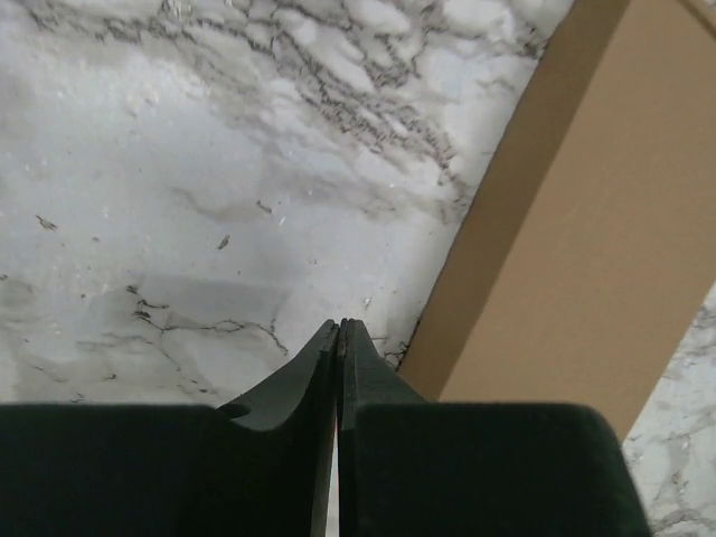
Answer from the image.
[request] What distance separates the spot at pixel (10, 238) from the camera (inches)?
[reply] ~5.4 inches
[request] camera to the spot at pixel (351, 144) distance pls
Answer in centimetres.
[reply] ~16.8 centimetres
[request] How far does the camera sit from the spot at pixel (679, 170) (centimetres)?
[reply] ~18.5 centimetres
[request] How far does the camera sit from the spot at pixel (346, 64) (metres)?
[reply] ~0.158 metres
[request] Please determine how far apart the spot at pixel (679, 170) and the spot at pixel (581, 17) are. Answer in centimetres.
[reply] ~7.7 centimetres
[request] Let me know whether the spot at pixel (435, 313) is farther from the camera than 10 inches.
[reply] no
